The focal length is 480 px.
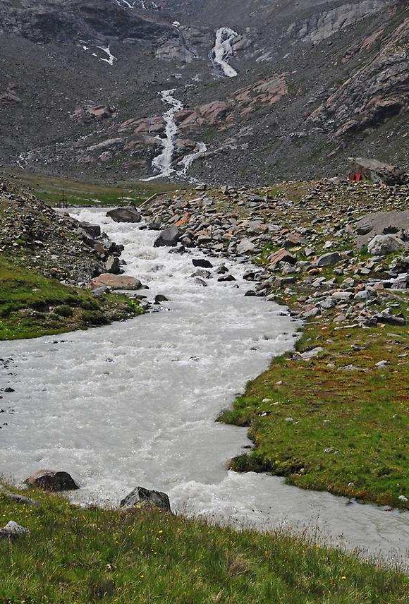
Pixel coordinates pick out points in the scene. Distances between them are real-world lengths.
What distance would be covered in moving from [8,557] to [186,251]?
1941 inches

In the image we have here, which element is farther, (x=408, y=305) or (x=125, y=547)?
(x=408, y=305)

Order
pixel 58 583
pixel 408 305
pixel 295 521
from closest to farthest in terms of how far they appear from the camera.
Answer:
1. pixel 58 583
2. pixel 295 521
3. pixel 408 305

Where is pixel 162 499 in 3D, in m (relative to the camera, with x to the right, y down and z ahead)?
(-1.13, 5.32, 12.89)

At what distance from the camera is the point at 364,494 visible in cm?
1409

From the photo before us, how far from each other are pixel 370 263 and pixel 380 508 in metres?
30.4

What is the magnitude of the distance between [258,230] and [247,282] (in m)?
14.6

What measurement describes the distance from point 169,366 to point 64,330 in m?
9.04

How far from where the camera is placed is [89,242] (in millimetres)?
51320

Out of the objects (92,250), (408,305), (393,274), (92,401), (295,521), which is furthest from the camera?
(92,250)

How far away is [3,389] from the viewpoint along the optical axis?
22.2 meters

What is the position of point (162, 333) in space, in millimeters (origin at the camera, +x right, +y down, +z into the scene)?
(-2775, 2071, 31554)

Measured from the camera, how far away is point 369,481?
14.4 meters

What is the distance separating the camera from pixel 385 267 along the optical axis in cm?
4025

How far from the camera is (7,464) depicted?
52.0ft

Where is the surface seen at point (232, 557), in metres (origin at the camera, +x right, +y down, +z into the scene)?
(0.48, 4.35, 8.15)

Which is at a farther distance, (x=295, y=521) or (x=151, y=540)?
(x=295, y=521)

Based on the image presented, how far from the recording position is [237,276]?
46.6m

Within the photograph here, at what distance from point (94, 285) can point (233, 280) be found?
12820mm

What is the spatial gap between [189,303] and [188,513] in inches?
1050

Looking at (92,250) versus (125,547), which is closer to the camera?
(125,547)

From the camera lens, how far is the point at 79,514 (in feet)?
34.4

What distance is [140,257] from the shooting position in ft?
181
